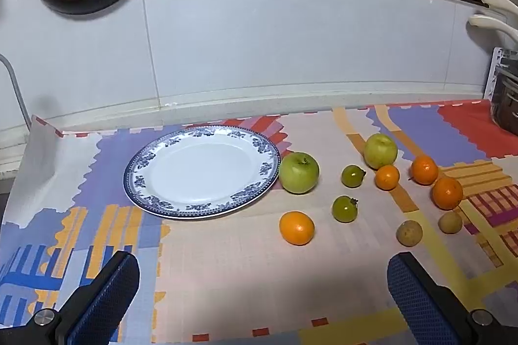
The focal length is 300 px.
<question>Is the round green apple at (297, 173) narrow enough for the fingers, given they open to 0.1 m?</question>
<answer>yes</answer>
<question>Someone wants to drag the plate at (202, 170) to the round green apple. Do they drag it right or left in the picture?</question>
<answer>right</answer>
